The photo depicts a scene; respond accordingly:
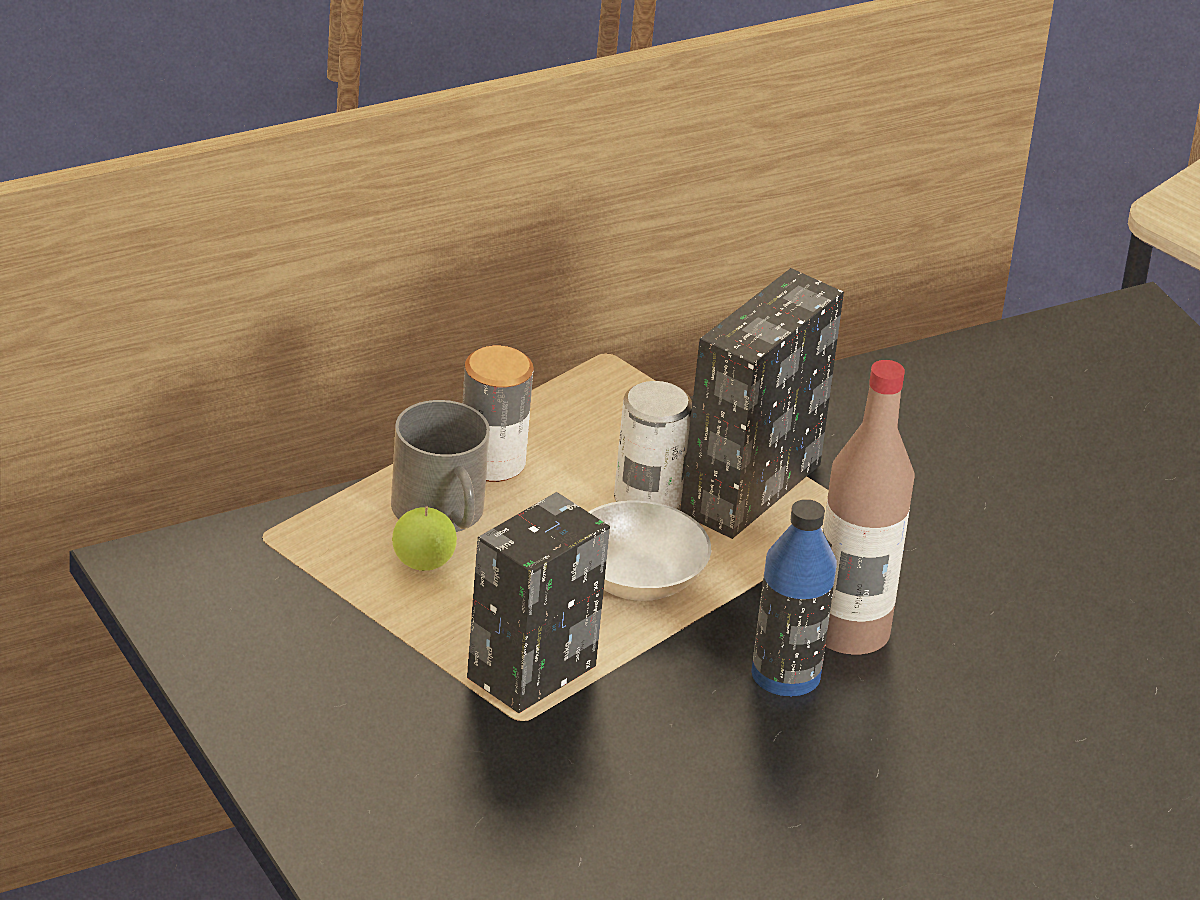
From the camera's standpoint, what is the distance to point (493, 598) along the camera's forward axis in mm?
3765

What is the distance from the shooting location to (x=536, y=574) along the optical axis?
12.199ft

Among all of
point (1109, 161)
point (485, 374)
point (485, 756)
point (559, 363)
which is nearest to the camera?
point (485, 756)

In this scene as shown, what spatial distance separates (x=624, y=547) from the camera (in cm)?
400.6

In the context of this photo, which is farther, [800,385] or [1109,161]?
[1109,161]

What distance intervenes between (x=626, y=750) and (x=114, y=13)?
8.280 feet

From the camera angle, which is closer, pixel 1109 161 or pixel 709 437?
pixel 709 437

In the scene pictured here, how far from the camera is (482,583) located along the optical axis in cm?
376.7

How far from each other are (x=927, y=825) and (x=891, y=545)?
0.898ft

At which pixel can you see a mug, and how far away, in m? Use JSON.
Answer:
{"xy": [441, 461], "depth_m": 3.960}

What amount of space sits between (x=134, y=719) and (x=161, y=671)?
0.689 meters

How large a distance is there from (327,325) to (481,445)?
15.34 inches

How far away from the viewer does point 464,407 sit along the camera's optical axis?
4024 millimetres

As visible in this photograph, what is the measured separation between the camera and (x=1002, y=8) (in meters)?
4.501

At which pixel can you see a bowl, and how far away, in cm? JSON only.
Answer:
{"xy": [651, 549], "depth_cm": 400.6}

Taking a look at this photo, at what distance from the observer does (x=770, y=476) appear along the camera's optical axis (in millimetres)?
4055

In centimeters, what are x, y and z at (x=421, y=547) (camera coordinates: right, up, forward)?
(-16.7, -9.1, 392.9)

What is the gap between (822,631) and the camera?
3.830 meters

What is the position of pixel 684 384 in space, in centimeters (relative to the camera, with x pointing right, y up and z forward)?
(9.3, 7.2, 460.0)
